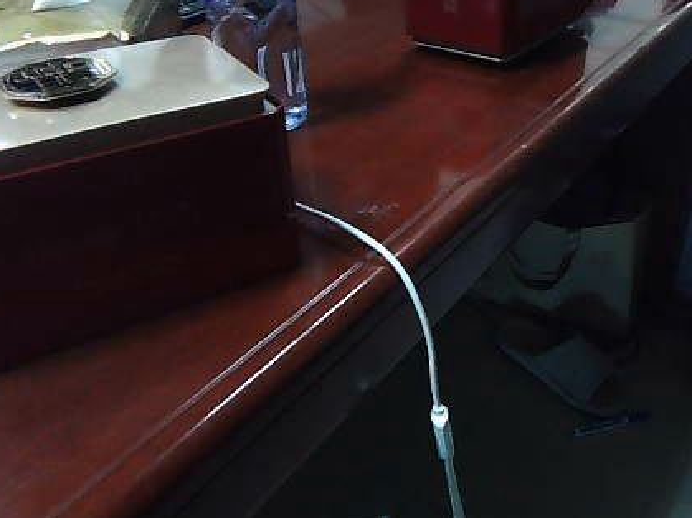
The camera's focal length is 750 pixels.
Guess how far the surface at <144, 442> is from the lens. [meters] Roughly is fine. Answer in a sentence. In this image, the depth of the surface at <144, 442> is roughly 0.27 m.
If I'm looking through this camera, how far away is the surface at <355, 325> in meters? Roughly is fine. Answer in a sentence. The estimated depth of the surface at <355, 325> from the camera is 0.34 m.
Depth reading at the surface at <664, 329> in meters? Roughly is fine. Answer in a sentence. The camera is separated from the surface at <664, 329> by 1.44 m.
please estimate depth for the surface at <484, 65>
[meters] Roughly is fine. Answer in a sentence. The range from the camera to the surface at <484, 65> is 0.58 m.
What's the 3D distance the surface at <484, 65> to the surface at <506, 426> in meters? Roughly is fine. Answer in a sentence. The estimated distance from the surface at <506, 426> to the surface at <484, 65> is 0.83 m.
ok so the surface at <506, 426> and the surface at <431, 258>, which one is further away from the camera in this shot
Answer in a sentence. Of the surface at <506, 426> and the surface at <431, 258>, the one with the larger depth is the surface at <506, 426>.
